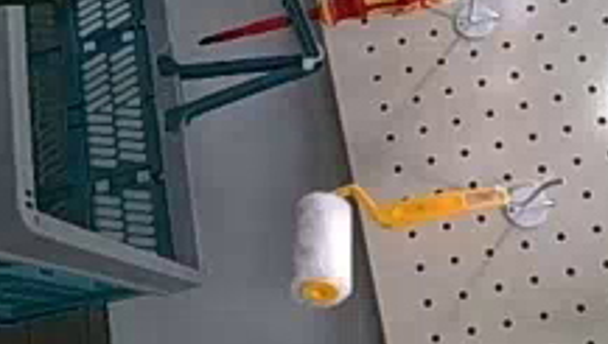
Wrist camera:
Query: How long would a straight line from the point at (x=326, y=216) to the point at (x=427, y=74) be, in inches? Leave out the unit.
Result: 7.0
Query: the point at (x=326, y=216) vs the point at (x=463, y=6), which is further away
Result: point at (x=463, y=6)
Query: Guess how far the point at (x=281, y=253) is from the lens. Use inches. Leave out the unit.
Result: 22.0
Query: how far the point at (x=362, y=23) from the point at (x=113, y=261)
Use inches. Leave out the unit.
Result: 13.6
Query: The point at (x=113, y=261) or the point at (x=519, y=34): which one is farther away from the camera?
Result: point at (x=519, y=34)
